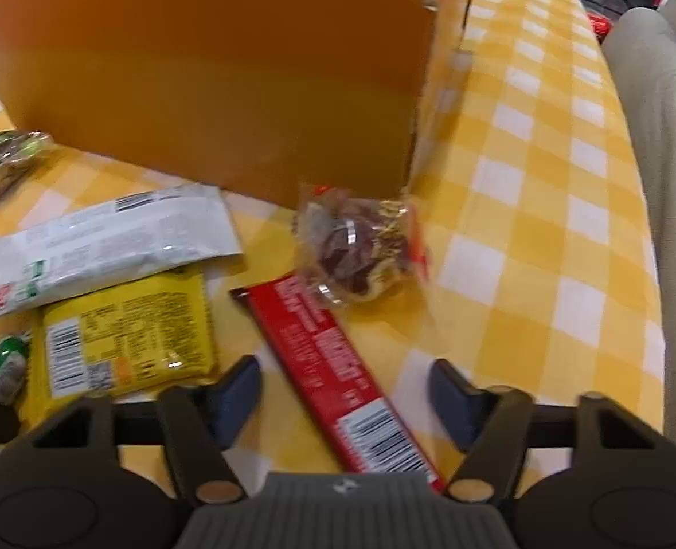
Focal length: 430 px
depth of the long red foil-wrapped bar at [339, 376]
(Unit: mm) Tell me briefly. 149 millimetres from the camera.
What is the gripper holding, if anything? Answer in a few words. Nothing
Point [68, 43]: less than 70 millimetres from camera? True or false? false
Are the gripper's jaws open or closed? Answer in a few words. They are open
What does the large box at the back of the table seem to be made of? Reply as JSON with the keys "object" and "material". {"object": "large box", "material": "cardboard"}
